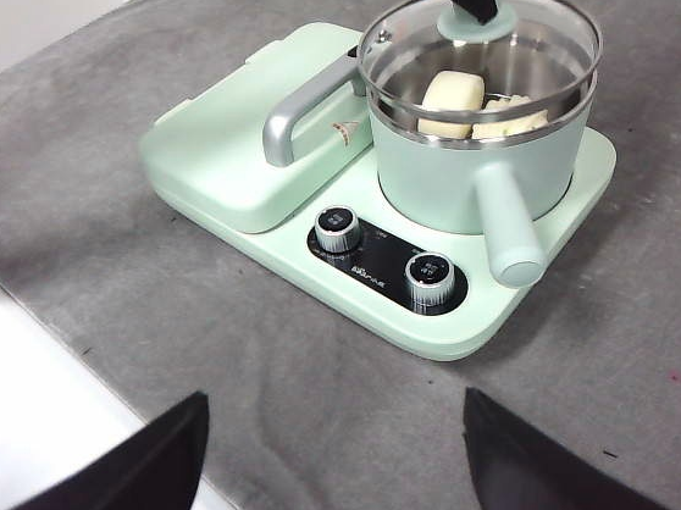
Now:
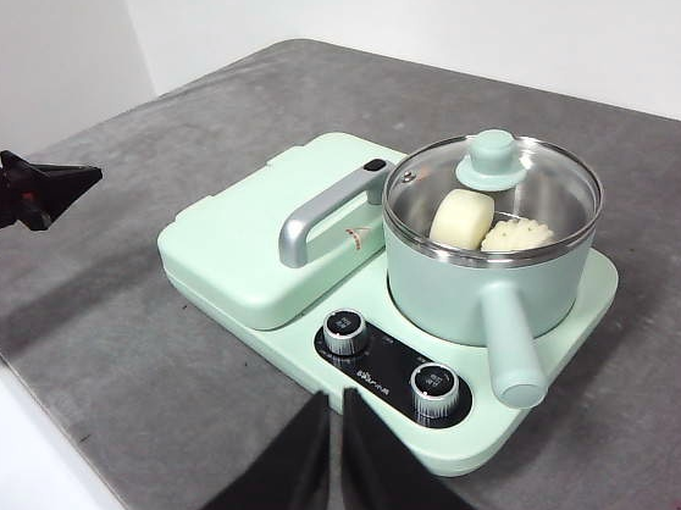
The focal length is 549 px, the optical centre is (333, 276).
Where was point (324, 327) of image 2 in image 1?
[315, 226]
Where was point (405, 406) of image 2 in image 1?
[402, 298]
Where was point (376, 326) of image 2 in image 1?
[369, 221]
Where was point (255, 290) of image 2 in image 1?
[243, 193]
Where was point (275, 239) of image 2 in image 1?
[258, 138]
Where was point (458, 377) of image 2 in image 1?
[453, 265]
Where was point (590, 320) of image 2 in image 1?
[587, 199]
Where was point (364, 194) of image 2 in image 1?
[349, 84]
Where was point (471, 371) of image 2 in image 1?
[466, 258]
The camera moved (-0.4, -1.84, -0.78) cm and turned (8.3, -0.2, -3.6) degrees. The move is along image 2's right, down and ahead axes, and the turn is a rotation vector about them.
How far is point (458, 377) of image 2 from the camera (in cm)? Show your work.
In image 1: (453, 265)
Lens distortion: small
Corrected for the turn = (453, 265) rotated by (-8.3, 0.2, 3.6) degrees = (454, 353)
Parallax in y = 353 - 377 = -24 px
Pixels from centre = 353 - 276 = 77 px
Depth = (focal length * move down - pixels from centre * move ahead) / parallax = (549 * (-1.84) - 77 * (-0.78)) / (-24) = (-1010.16 - (-60.06)) / (-24) = -950.1 / (-24) = 39.6 cm
